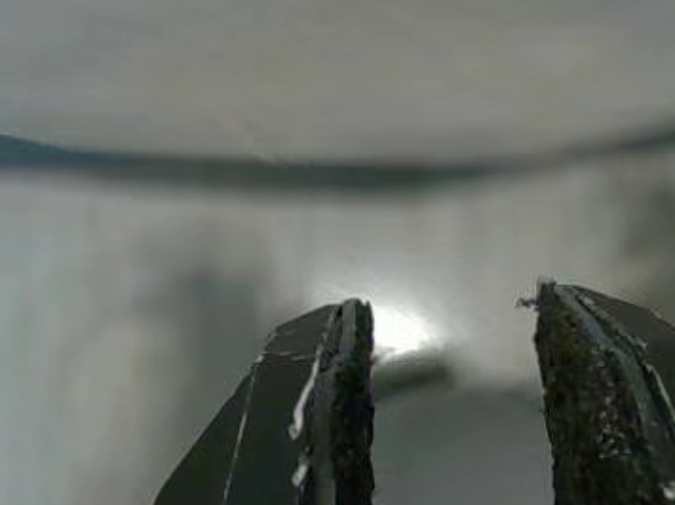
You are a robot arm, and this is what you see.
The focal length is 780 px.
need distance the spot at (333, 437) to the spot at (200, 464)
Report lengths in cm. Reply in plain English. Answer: Best guess: 1.4 cm.
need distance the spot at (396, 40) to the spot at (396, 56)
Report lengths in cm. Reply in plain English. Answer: Best guess: 1.4 cm.
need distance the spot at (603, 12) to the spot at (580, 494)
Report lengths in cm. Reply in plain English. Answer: Best guess: 22.9 cm.
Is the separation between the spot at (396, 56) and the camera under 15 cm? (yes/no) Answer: No.
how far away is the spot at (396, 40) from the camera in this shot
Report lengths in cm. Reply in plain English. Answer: The depth is 28.7 cm.
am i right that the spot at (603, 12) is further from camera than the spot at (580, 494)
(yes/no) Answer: Yes.
